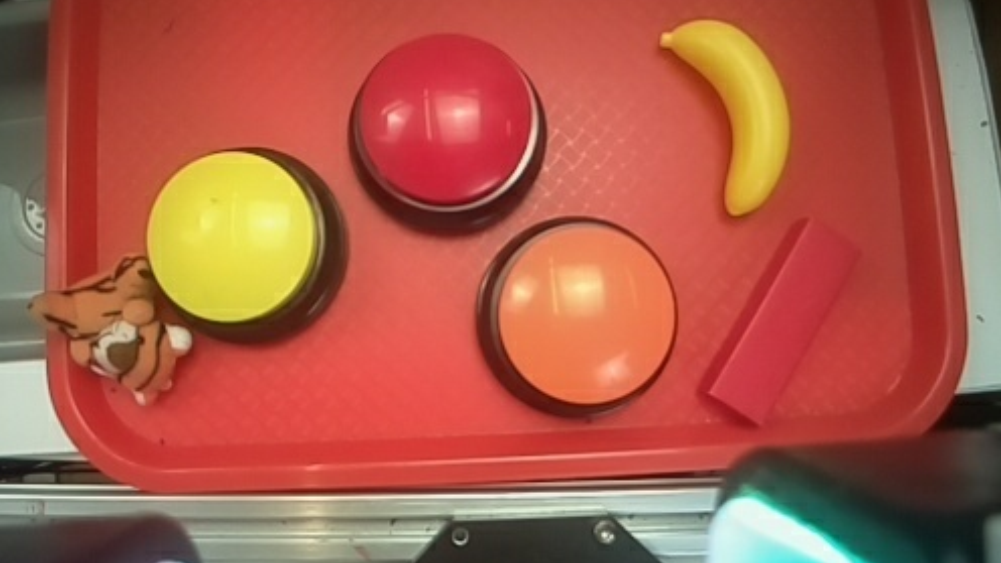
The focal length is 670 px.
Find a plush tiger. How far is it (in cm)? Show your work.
Location: (112, 327)
Edges: (85, 281), (156, 396)
Apparent span = √((156 - 85)² + (396 - 281)²) = 135 px
True span ≈ 6.0 cm
Depth = focal length · true span / apparent span = 670 · 6.0 / 135 = 29.8 cm
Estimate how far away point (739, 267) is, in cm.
30.0
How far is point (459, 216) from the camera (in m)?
0.292
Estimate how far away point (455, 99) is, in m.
0.273
